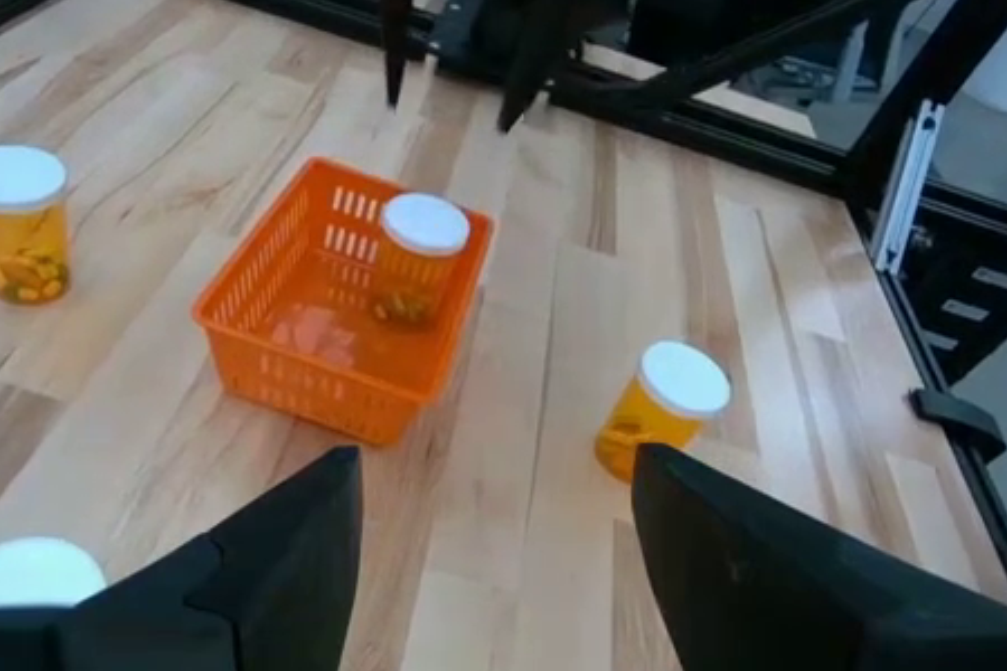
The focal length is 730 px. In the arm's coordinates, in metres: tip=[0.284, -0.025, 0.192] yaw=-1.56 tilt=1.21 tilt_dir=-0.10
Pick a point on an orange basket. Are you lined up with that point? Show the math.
Orange basket: at (271, 287)
Going straight down, the gripper lands: below the image
Error right in the image ≈ -0.057 m
Error up in the image ≈ 0.247 m
Image right, in the arm's axes = (cos(yaw), sin(yaw)) = (cos(-1.56), sin(-1.56)) = (0.011, -1.000)
Image up, in the arm's axes = (-sin(yaw), cos(yaw)) = (1.000, 0.011)
Move = error right · image right + error up · image up = -0.057 · (0.011, -1.000) + 0.247 · (1.000, 0.011) = (0.246, 0.060) m
Goal = tip + move = (0.284, -0.025) + (0.246, 0.060) = (0.530, 0.035) m
Distance to move = √(0.246² + 0.060²) = 0.253 m
Lined up (within 0.02 m)? 0.253 ≥ 0.02, so no
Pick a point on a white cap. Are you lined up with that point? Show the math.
White cap: at (10, 175)
Going straight down, the gripper lands: below the image
Error right in the image ≈ -0.180 m
Error up in the image ≈ 0.229 m
Image right, in the arm's axes = (cos(yaw), sin(yaw)) = (cos(-1.56), sin(-1.56)) = (0.011, -1.000)
Image up, in the arm's axes = (-sin(yaw), cos(yaw)) = (1.000, 0.011)
Move = error right · image right + error up · image up = -0.180 · (0.011, -1.000) + 0.229 · (1.000, 0.011) = (0.227, 0.183) m
Goal = tip + move = (0.284, -0.025) + (0.227, 0.183) = (0.511, 0.158) m
Distance to move = √(0.227² + 0.183²) = 0.292 m
Lined up (within 0.02 m)? 0.292 ≥ 0.02, so no
